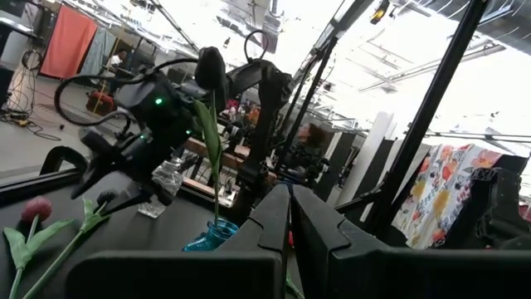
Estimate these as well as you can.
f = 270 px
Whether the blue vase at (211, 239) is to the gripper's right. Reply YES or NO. NO
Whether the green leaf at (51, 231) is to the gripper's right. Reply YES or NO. NO
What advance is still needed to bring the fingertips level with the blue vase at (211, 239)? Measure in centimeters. About 19.2 cm along the axis.
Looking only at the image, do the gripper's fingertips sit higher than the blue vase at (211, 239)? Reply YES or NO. YES.
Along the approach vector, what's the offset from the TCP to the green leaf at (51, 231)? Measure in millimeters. 232 mm from the fingertips.
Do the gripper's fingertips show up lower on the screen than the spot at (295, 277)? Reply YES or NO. NO.
